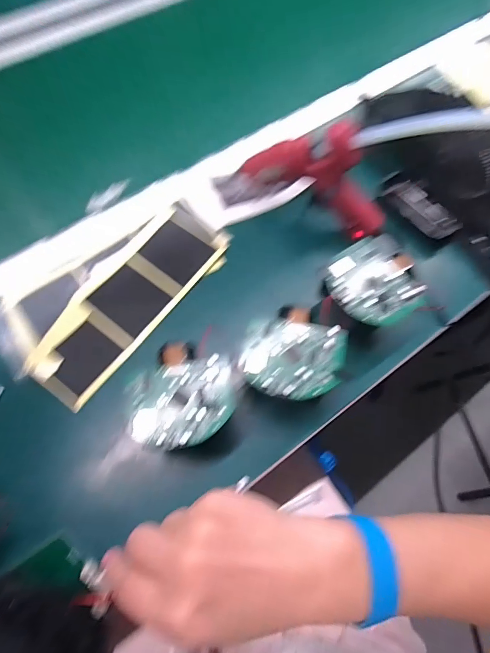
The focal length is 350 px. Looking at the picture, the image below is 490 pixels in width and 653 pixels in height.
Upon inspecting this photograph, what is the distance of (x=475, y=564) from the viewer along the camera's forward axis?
19.8 centimetres

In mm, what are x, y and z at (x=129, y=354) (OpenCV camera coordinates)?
(-130, 32, 399)

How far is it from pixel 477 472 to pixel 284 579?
110.3 centimetres

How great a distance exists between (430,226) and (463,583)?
399 millimetres

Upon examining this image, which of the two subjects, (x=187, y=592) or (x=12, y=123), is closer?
(x=187, y=592)

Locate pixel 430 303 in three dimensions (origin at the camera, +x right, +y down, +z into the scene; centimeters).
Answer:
(21.9, -2.7, 41.9)

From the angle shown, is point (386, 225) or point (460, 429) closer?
point (386, 225)

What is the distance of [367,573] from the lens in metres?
0.177

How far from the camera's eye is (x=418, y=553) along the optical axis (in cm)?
19.2

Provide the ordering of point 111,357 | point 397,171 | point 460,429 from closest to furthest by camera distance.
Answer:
point 111,357 < point 397,171 < point 460,429

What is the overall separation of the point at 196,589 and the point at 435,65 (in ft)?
2.673

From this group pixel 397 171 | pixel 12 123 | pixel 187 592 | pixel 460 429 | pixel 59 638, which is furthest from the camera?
pixel 460 429

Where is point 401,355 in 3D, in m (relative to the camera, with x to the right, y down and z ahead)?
(0.180, 0.034, 0.406)

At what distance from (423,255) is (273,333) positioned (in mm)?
248

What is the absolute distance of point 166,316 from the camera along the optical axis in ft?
1.354

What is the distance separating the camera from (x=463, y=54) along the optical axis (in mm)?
622

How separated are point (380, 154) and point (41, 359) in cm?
48.3

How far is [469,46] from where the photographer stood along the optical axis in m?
0.629

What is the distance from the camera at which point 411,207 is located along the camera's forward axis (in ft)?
1.563

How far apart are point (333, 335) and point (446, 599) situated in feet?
0.660

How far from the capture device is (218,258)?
447 millimetres

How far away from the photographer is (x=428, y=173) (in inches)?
19.09
